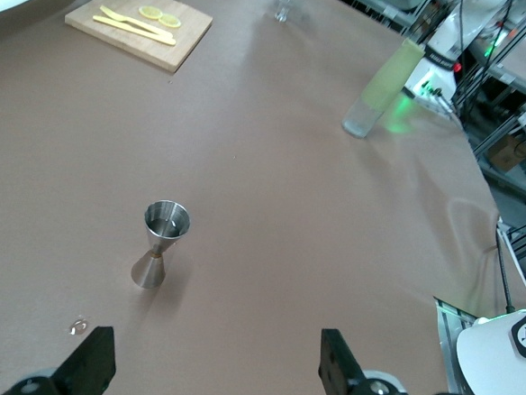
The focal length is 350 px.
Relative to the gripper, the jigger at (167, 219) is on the left.
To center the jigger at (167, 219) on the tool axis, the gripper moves 3 in to the left and 1 in up.
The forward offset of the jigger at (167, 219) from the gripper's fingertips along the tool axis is 8 in.
